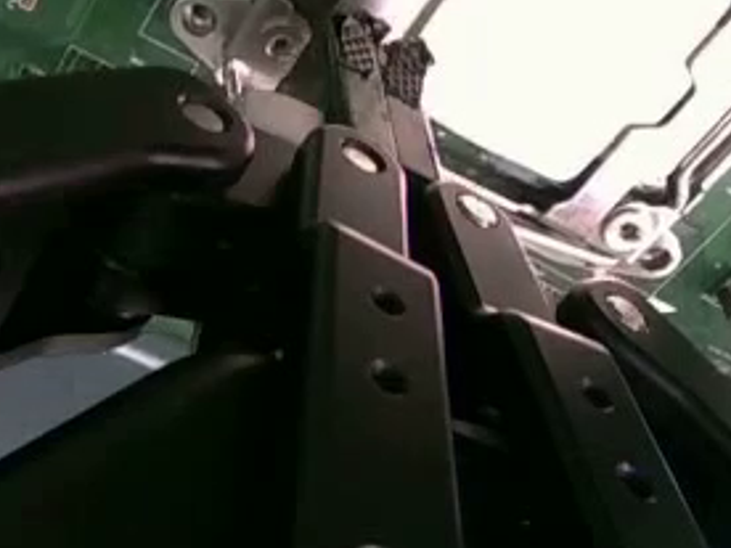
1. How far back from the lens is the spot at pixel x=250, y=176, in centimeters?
12 centimeters
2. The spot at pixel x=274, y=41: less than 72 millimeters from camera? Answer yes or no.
no
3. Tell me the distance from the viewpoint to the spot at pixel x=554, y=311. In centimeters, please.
13 centimeters
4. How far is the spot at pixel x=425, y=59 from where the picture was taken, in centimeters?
16 centimeters
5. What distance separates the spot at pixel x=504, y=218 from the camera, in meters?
0.13 meters
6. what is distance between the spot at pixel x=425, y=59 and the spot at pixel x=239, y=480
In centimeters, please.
9 centimeters
